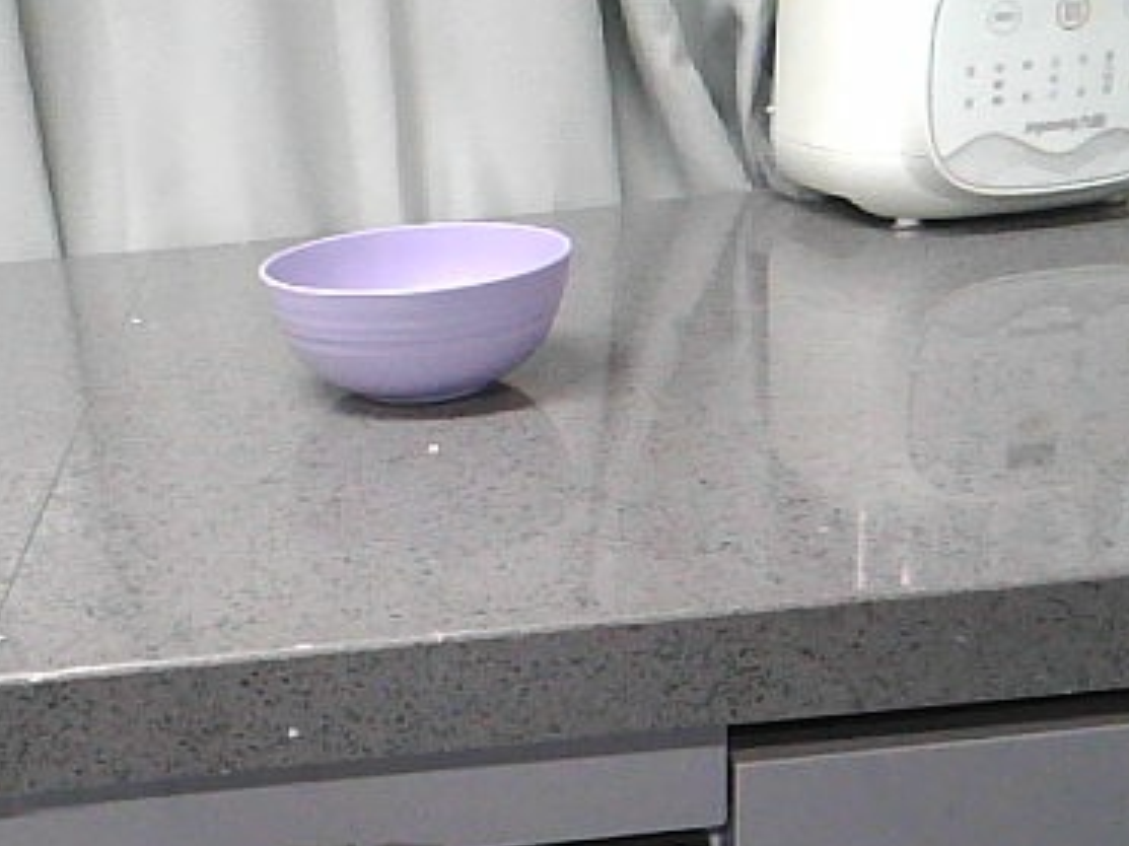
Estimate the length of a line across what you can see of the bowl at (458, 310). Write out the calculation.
Actual span ≈ 11.3 cm
Opposite edges: (282, 324), (558, 303)
Span in pixels = √((558 − 282)² + (324 − 303)²) = 277 px
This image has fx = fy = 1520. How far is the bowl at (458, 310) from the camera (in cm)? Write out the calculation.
Distance from the camera = focal length × actual span / span in pixels = 1520 × 11.3 / 277 = 62.0 cm
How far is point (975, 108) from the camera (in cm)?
80.2
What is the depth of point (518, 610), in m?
0.45
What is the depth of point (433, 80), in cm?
100.8
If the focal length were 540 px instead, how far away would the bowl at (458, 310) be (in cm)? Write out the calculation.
Distance from the camera = focal length × actual span / span in pixels = 540 × 11.3 / 277 = 22.0 cm
